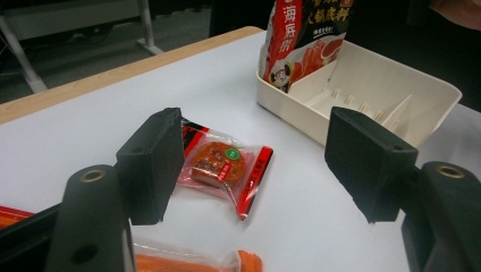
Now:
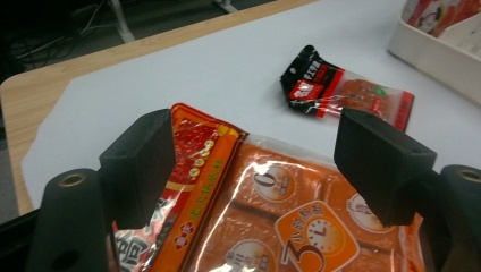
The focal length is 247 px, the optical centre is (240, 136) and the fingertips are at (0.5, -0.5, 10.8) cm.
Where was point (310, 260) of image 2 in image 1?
out of view
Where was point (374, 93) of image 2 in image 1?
[227, 157]
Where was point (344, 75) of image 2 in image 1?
[204, 137]
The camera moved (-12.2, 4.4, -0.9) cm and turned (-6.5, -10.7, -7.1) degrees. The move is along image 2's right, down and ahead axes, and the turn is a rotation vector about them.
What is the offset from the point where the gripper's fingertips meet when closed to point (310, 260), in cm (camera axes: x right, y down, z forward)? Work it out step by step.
Match in image 1: out of view, so can't triangulate
Depth by eye ≈ 17.2 cm
Right of the camera = (x − centre x) × depth / focal length = (310 − 240) × 17.2 / 247 = 4.9 cm
Down from the camera = (y − centre y) × depth / focal length = (260 − 136) × 17.2 / 247 = 8.6 cm
From the fingertips = (right, down, depth) − fingertips = (4.9, 8.6, 17.2) − (0.5, -0.5, 10.8) = (4.4, 9.1, 6.4) cm
Between the fingers? no
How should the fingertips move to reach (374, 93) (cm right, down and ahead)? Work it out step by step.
Match in image 1: (227, 157)
Lens distortion: small
Corrected for the turn = (227, 157) rotated by (6.5, 10.7, 7.1) degrees = (272, 130)
Disparity in x = 272 − 374 = -102 px
Pixels from centre = 272 − 240 = 32 px
Depth = (focal length × move right − pixels from centre × move ahead) / disparity = (247 × (-12.2) − 32 × (-0.9)) / (-102) = (-3013.4 − (-28.8)) / (-102) = -2984.6 / (-102) = 29.3 cm
Right of the camera ≈ 16.1 cm
Down from the camera ≈ -5.1 cm
From the fingertips = (right, down, depth) − fingertips = (16.1, -5.1, 29.3) − (0.5, -0.5, 10.8) = (15.6, -4.6, 18.5) cm
Between the fingers? no
